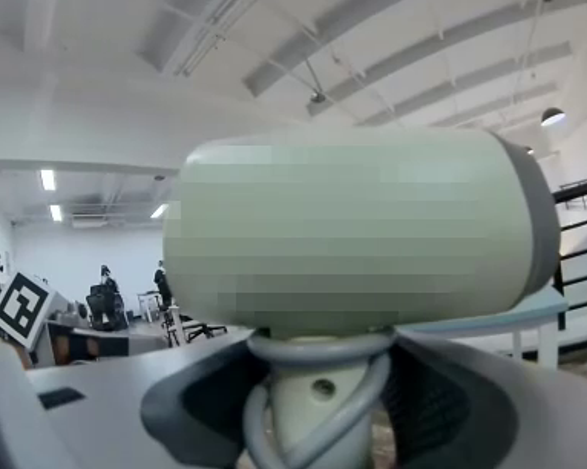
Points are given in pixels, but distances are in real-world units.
Point x=178, y=150 and point x=290, y=121 are 2.36 m apart.
Point x=290, y=121 sits 4.08 m from the camera.
Weighing point x=526, y=114 against point x=158, y=69 for camera distance, the nearer is point x=158, y=69.
